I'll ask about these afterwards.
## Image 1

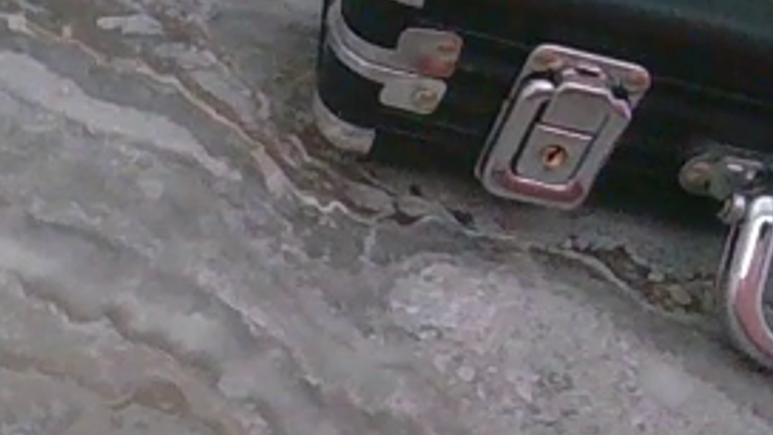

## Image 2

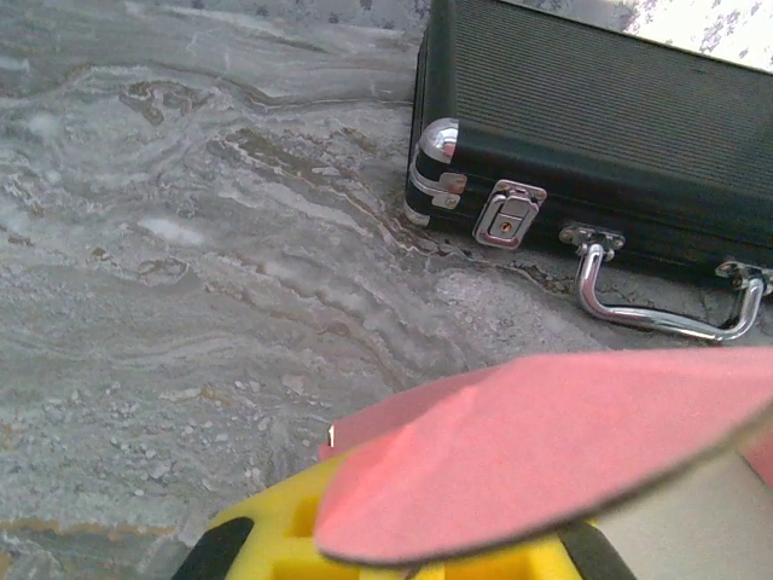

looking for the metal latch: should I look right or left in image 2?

right

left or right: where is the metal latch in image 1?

right

